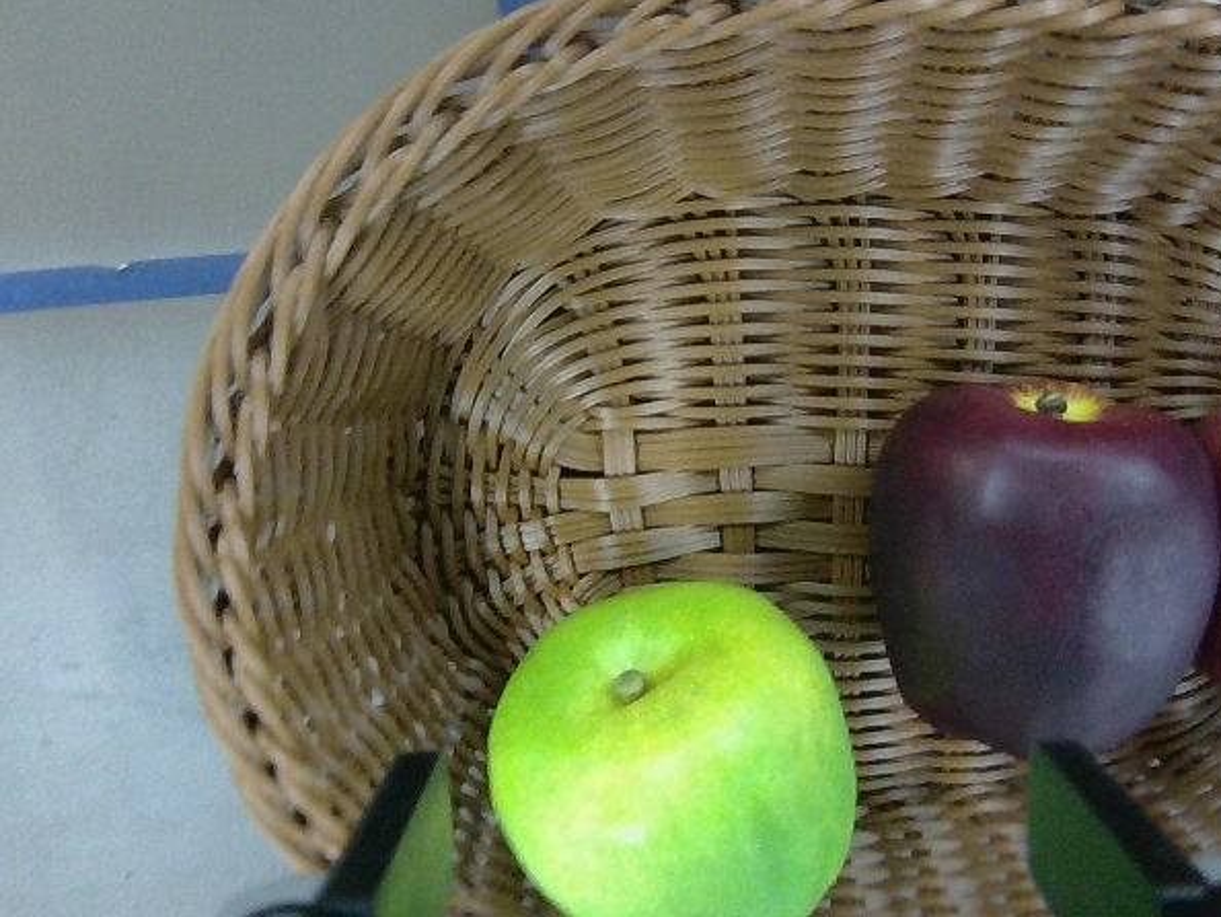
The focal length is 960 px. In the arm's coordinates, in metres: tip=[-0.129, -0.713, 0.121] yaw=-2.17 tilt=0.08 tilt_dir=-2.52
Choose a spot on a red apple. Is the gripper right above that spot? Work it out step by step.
Red apple: pixel (1043, 521)
Spot straight below the gripper: (704, 670)
Gap right in the image: about 0.074 m
Gap up in the image: about 0.029 m
Image right, in the arm's axes = (cos(yaw), sin(yaw)) = (cos(-2.17), sin(-2.17)) = (-0.564, -0.826)
Image up, in the arm's axes = (-sin(yaw), cos(yaw)) = (0.826, -0.564)
Move = gap right * image right + gap up * image up = 0.074 * (-0.564, -0.826) + 0.029 * (0.826, -0.564) = (-0.018, -0.077) m
Target = tip + move = (-0.129, -0.713) + (-0.018, -0.077) = (-0.147, -0.790) m
Length of the move = sqrt((-0.018)^2 + (-0.077)^2) = 0.079 m
Lined up (within 0.02 m)? 0.079 >= 0.02, so no
